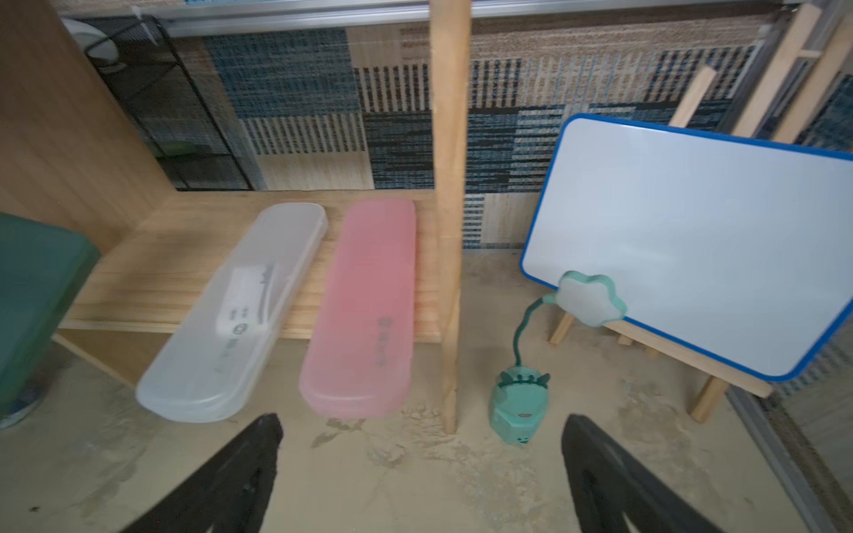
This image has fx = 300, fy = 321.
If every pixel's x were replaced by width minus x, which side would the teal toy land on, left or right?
Left

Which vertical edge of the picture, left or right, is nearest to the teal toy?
Right

